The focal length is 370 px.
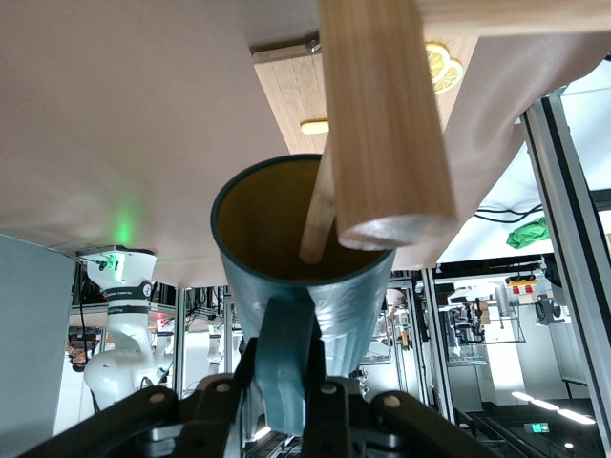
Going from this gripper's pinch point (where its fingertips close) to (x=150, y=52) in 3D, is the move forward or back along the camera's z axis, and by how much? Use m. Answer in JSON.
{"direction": "forward", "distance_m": 0.226}

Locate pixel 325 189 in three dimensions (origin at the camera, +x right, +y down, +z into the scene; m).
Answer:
(0.005, -0.014, 0.119)

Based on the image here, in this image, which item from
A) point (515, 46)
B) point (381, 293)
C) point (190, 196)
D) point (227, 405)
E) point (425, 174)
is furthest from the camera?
point (190, 196)

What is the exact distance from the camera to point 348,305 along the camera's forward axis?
13.3 cm

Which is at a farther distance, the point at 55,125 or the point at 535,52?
the point at 55,125

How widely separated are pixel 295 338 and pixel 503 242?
139.4 centimetres

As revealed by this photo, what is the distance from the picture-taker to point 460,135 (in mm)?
580

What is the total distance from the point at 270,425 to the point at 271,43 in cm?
37.3

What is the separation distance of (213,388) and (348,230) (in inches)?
3.04

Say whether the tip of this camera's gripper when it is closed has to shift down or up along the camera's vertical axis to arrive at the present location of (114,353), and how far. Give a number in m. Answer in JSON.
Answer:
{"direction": "down", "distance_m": 0.270}

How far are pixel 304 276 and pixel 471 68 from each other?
0.383 metres

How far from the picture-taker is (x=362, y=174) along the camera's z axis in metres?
0.072

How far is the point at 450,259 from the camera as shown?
1537 mm

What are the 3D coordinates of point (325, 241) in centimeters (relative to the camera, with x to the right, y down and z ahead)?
(0.7, 0.4, 15.1)

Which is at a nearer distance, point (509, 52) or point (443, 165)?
point (443, 165)

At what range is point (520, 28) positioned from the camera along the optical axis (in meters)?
0.084

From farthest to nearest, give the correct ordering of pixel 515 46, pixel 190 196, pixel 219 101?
1. pixel 190 196
2. pixel 219 101
3. pixel 515 46

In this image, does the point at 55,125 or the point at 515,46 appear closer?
the point at 515,46

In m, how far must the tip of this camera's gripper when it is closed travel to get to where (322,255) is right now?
0.056

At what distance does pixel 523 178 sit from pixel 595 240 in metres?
0.391

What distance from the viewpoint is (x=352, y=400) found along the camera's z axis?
0.390 feet

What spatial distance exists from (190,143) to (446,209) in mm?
557

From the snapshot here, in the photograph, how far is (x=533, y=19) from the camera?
8.1 centimetres

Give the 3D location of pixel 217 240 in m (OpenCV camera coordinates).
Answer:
(-0.035, 0.003, 0.142)

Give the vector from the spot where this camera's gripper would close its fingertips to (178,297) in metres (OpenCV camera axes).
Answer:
(-0.643, 0.259, 1.685)

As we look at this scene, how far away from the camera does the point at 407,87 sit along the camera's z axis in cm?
7.3

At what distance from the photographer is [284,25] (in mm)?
370
